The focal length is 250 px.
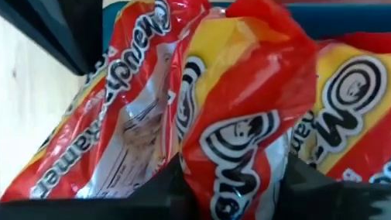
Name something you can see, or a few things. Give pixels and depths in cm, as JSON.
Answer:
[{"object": "red-and-yellow packet", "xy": [245, 98], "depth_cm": 6.4}]

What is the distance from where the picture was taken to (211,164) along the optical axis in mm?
67

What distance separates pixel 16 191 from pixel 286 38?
0.365ft

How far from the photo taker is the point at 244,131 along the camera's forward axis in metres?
0.07

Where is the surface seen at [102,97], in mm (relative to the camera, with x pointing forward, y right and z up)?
(105, -39, 5)

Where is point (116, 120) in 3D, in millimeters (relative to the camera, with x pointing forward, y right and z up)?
(102, -32, -4)

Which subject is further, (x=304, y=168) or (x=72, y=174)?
(x=72, y=174)

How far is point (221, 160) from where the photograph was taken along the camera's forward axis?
67mm

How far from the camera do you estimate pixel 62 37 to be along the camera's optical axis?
0.11 metres

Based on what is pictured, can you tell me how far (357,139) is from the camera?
9.3 cm

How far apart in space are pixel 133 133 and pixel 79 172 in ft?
0.08

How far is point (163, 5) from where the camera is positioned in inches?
4.08

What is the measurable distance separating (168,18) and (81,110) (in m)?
0.05

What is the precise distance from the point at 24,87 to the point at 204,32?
7.83 inches

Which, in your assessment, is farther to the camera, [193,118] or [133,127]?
[133,127]

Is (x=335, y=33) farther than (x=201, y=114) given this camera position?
Yes

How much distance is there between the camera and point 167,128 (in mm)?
101

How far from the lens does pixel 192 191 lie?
0.208 feet
